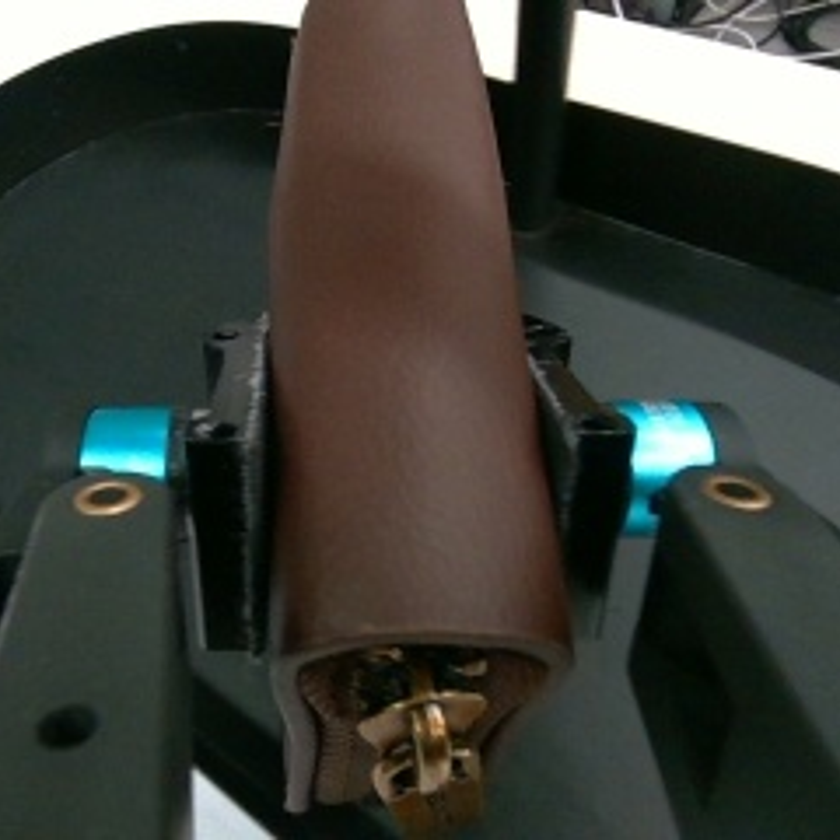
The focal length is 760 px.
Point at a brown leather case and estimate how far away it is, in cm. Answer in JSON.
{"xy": [414, 523], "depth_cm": 7.8}
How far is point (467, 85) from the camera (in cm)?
11.2
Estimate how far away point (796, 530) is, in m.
0.069
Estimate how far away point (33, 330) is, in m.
0.203
